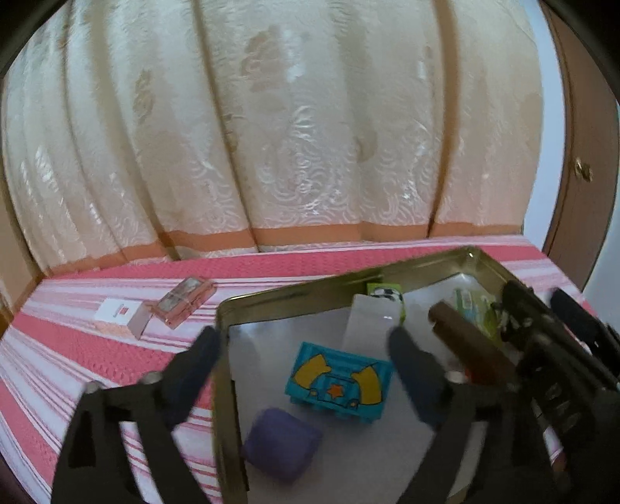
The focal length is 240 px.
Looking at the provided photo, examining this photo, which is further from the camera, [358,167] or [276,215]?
[276,215]

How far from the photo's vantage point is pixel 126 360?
0.19 m

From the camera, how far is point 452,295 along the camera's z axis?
0.23 m

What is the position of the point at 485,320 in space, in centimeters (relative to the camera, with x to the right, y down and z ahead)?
(15.9, 4.9, 15.8)

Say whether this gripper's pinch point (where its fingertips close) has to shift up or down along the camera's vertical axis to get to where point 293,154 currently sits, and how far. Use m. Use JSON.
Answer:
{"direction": "up", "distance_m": 0.168}

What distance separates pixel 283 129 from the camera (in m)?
0.24

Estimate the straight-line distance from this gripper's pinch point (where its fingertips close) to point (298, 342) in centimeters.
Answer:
7.5

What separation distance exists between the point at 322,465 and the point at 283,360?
9.2 cm

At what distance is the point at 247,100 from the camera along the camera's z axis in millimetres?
225

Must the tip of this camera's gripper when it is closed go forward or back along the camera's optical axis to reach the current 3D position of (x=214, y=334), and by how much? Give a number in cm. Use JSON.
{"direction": "back", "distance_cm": 3.4}

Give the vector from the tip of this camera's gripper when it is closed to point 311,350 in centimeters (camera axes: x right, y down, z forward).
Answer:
(0.6, 2.1, 1.7)

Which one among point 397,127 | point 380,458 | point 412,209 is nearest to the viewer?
point 380,458

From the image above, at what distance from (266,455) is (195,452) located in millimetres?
69

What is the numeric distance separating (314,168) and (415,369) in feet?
0.83

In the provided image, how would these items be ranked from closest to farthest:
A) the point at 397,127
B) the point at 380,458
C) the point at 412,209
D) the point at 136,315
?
the point at 380,458, the point at 136,315, the point at 397,127, the point at 412,209

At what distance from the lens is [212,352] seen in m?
0.09

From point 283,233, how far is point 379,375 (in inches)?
9.75

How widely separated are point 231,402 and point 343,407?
0.267ft

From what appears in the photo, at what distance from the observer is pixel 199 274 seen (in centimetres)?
30.6

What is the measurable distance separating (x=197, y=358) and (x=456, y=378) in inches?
3.80

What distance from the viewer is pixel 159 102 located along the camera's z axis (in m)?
0.20

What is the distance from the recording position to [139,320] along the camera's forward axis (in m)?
0.22

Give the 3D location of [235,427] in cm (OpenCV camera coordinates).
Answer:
(-4.7, 11.1, 12.9)

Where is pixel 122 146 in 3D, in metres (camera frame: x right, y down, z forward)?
(-0.265, -0.174, 0.238)

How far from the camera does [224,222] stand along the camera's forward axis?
31.2cm

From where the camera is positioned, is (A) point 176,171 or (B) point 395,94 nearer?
(B) point 395,94
